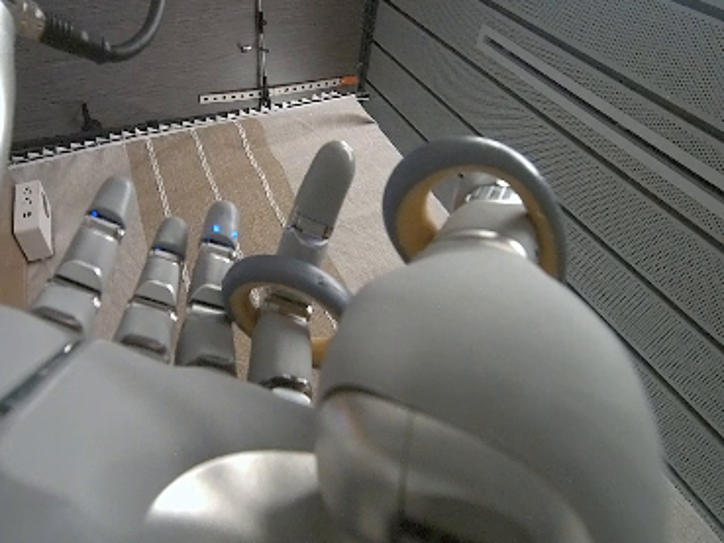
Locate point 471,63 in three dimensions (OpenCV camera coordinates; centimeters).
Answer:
(41.2, -76.1, 182.3)

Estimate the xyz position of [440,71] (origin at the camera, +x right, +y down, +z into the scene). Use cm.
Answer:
(32.1, -81.1, 199.3)

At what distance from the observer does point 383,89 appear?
7.871 ft

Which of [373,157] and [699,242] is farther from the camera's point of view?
[699,242]

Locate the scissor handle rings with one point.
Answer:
[469,208]

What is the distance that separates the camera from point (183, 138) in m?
0.974

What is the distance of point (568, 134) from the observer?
1538mm

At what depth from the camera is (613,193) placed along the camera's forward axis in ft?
4.786

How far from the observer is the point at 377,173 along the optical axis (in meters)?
1.016

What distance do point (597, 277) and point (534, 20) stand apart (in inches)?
31.42

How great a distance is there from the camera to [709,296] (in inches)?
51.41

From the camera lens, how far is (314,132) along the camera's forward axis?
42.52 inches

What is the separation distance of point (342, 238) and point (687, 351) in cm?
106.6

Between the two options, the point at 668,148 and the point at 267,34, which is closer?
the point at 668,148

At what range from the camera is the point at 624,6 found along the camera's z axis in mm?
1308

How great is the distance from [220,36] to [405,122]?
0.988 metres

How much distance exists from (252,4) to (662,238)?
5.775ft

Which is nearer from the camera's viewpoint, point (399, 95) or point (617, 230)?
point (617, 230)
